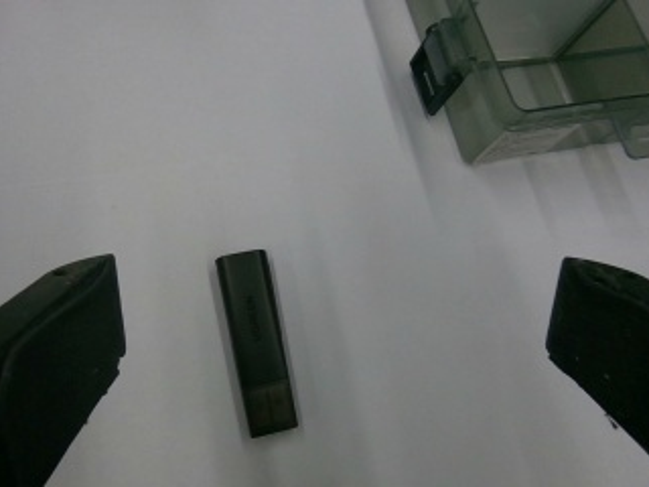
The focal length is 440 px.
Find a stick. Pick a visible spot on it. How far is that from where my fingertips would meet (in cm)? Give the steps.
Where the fingertips would meet: pixel (332, 268), depth ≈ 11.2 cm
Stick: pixel (254, 339), depth ≈ 14.9 cm
Forward = object depth − fingertip depth = 14.9 − 11.2 = 3.7 cm
Right of the fingertips ≈ -2.3 cm
Down from the fingertips ≈ 2.6 cm
Straight-line distance = √(forward² + right² + down²) = √(3.7² + (-2.3)² + 2.6²) = 5.1 cm
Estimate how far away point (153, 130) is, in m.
0.18
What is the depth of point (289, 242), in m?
0.17
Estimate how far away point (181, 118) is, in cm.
18.1
